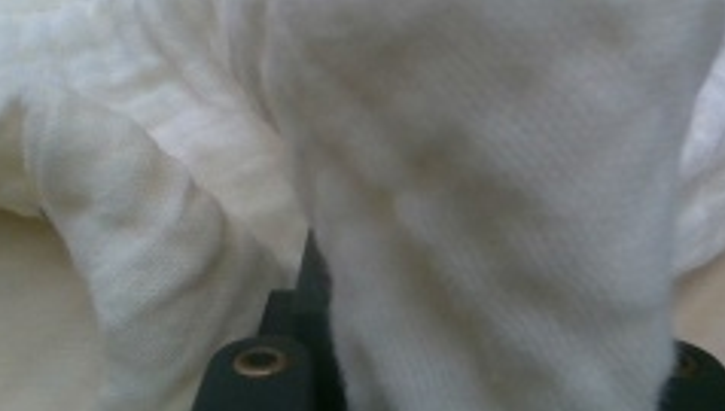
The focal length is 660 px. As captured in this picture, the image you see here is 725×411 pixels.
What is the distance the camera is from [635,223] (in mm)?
55

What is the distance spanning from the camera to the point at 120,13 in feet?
0.391

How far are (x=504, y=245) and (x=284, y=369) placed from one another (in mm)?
31

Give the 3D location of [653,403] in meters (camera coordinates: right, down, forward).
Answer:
(0.028, 0.019, 0.062)

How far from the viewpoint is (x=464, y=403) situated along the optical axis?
0.061 m

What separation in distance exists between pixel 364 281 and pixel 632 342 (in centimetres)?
2.5

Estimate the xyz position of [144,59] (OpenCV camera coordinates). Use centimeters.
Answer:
(-3.9, -2.6, 11.9)

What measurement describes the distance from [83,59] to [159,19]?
0.015m

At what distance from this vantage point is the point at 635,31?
0.051 m

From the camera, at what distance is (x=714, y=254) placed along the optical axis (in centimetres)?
13.3

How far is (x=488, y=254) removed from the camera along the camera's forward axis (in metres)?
0.057

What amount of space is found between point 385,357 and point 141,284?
0.133ft

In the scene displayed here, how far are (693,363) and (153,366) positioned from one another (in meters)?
0.067

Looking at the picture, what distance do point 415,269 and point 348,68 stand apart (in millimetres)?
19

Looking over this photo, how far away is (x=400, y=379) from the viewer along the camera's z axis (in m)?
0.063

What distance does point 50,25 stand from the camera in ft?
0.375

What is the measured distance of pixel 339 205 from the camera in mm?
64

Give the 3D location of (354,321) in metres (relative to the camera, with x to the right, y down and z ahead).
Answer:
(-0.001, 0.011, 0.065)
